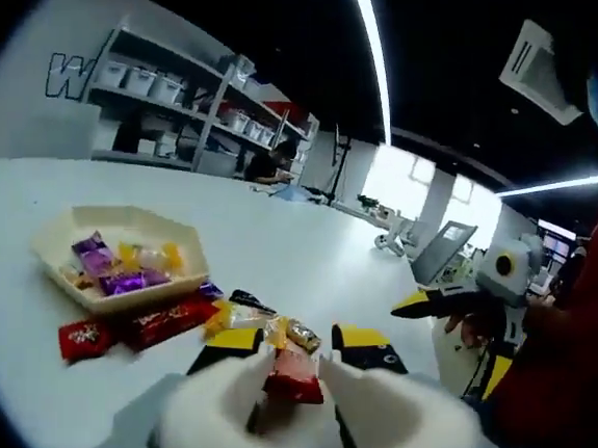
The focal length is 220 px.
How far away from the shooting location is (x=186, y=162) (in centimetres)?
214.2

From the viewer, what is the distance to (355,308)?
0.943 feet

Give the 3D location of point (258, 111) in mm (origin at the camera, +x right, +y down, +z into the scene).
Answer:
(-630, -1777, 3109)

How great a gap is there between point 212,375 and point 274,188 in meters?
1.467

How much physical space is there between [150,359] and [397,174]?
5.706 metres

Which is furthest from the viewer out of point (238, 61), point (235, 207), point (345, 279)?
point (238, 61)

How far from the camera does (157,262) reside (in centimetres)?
18.3

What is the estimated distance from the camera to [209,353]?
7.4 centimetres

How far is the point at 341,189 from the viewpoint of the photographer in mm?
5498

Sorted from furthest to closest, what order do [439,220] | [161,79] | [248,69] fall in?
[439,220], [248,69], [161,79]

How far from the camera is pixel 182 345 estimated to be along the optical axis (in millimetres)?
129

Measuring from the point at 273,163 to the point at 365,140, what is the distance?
3988 mm

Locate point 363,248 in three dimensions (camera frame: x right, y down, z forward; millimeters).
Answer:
(209, 80, 689)

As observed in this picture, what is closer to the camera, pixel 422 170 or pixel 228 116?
pixel 228 116

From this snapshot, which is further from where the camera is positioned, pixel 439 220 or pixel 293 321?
pixel 439 220

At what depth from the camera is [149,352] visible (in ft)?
0.350

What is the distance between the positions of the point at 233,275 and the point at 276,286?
0.187 feet

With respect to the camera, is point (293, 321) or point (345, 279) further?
point (345, 279)

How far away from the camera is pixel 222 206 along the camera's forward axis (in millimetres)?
606

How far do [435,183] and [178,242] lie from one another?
5780 millimetres

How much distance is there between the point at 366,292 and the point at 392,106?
13.870ft

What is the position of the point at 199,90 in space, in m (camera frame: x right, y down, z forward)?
(-1.346, -1.830, 2.370)

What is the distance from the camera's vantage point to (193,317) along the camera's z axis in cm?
15.1
